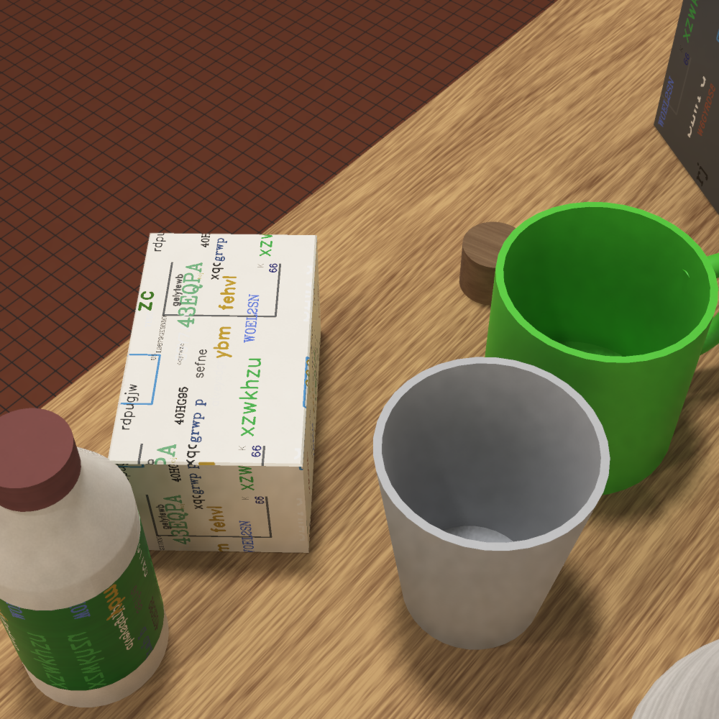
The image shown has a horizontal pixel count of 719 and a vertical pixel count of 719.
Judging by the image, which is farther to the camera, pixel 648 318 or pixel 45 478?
pixel 648 318

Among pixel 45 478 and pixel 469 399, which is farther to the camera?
pixel 469 399

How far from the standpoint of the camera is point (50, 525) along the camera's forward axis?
0.372m

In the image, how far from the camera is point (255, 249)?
20.11 inches

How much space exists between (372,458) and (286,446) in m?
0.081

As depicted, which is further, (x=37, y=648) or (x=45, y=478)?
(x=37, y=648)

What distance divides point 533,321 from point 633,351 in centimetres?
4.8

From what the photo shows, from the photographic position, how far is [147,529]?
1.565 ft

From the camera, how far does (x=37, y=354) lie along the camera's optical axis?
1599 mm

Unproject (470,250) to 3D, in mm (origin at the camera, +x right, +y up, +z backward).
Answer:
(52, 51, -562)

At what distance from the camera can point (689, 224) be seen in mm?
610

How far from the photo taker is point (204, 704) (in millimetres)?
448

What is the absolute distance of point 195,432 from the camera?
449 mm

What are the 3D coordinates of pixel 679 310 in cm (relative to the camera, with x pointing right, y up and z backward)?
(13.3, 2.0, -49.8)

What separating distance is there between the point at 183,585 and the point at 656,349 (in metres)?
0.227

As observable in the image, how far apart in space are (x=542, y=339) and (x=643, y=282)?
0.290 ft

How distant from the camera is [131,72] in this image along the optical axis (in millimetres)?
1983
